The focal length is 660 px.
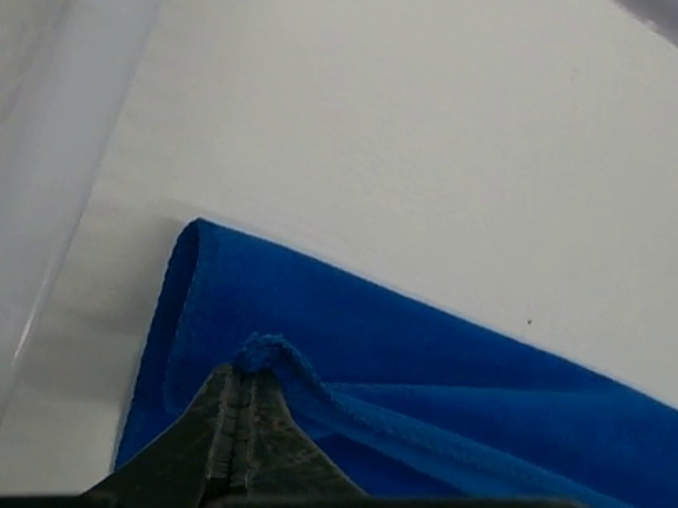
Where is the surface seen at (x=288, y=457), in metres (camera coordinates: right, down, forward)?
(-0.007, 0.028, 0.088)

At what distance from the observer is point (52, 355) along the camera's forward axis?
0.613 feet

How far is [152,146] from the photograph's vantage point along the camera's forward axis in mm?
213

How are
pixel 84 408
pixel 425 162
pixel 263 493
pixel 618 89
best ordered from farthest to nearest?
pixel 618 89 → pixel 425 162 → pixel 84 408 → pixel 263 493

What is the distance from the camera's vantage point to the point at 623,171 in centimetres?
33.6

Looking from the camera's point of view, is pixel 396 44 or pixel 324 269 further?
pixel 396 44

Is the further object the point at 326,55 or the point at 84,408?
the point at 326,55

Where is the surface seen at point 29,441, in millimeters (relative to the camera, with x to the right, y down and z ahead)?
(-91, 55, 180)

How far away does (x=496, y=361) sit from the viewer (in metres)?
0.271

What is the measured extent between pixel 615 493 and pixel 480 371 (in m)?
0.090

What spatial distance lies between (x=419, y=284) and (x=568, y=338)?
0.085 m

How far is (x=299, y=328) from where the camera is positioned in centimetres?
22.6

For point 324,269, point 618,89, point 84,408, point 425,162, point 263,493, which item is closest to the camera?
point 263,493

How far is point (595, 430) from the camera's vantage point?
11.44 inches

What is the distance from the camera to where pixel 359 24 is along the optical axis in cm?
26.4

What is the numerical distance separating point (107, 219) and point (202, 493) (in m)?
0.145

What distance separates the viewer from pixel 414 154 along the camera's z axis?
269 millimetres

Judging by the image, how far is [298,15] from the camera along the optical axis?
25.0cm

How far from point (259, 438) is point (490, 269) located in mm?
202

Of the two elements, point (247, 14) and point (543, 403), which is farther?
point (543, 403)

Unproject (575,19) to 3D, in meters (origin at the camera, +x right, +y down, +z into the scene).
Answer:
(0.111, -0.111, 0.332)

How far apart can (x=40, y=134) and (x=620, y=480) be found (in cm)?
28.4

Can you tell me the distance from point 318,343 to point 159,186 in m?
0.076
